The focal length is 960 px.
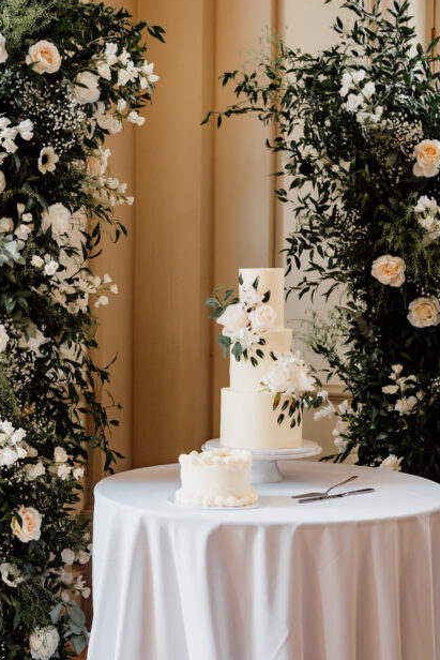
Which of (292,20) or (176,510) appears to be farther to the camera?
(292,20)

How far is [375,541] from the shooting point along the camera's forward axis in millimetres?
2136

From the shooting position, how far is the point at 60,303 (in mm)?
2684

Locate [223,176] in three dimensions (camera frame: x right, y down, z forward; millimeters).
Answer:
(13, -630, 3961)

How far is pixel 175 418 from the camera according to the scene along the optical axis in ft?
13.0

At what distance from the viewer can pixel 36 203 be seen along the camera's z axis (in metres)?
2.59

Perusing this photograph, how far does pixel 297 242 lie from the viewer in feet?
10.6

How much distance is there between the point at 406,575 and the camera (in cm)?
220

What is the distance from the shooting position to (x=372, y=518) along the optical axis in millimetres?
2156

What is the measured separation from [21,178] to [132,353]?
1594mm

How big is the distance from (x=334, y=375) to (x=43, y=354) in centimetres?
146

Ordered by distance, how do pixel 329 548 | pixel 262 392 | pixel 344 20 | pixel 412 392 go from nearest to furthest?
pixel 329 548 < pixel 262 392 < pixel 412 392 < pixel 344 20

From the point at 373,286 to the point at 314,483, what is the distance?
74cm

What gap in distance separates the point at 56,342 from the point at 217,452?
23.8 inches

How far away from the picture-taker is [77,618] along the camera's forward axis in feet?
9.03

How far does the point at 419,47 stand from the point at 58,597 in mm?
1984

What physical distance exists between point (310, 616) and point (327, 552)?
154mm

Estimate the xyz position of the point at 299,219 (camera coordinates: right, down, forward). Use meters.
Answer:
(0.30, -0.43, 3.73)

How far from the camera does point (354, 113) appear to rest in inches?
118

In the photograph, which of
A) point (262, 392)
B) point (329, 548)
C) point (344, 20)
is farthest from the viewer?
point (344, 20)

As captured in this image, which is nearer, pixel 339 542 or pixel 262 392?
pixel 339 542

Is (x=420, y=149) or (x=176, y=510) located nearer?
(x=176, y=510)

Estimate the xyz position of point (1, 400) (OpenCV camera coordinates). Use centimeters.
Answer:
(-58, 19, 254)
